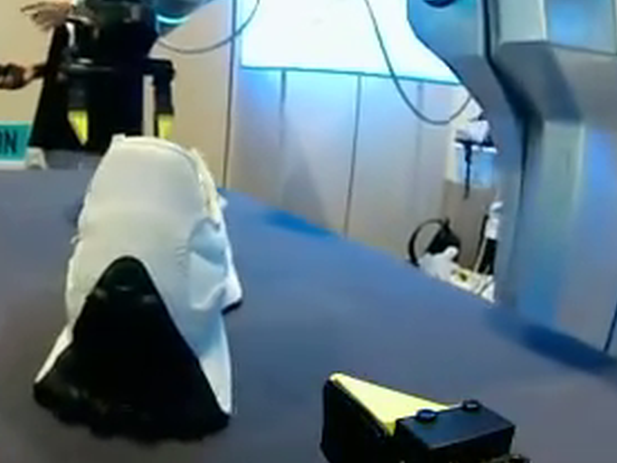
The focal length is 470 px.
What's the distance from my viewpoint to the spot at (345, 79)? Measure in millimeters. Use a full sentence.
The camera sees the spot at (345, 79) at a depth of 2611 mm.
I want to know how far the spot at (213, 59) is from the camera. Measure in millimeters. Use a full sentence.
The estimated depth of the spot at (213, 59) from the camera is 2240 mm.
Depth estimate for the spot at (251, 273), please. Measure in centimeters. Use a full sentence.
In camera coordinates, the spot at (251, 273) has a depth of 44.2 cm.
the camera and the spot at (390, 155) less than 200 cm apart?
no
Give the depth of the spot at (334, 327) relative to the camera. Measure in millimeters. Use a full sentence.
The distance between the lens and the spot at (334, 327) is 339 mm.
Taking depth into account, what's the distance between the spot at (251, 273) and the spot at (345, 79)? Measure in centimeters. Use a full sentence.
distance from the spot at (251, 273) to the spot at (345, 79) is roughly 236.2 cm
